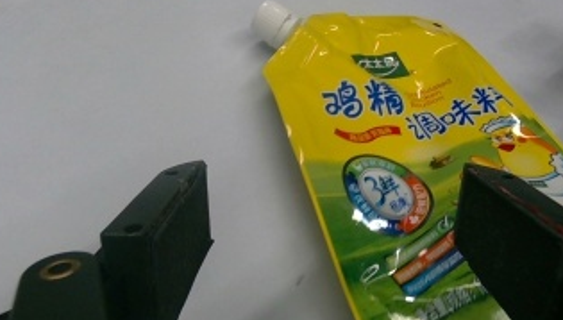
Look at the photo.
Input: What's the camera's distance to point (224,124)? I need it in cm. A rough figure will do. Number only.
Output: 19
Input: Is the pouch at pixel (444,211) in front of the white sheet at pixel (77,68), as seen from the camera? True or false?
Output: true
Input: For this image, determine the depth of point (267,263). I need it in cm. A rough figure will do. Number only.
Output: 16
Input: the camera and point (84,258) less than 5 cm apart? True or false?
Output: false
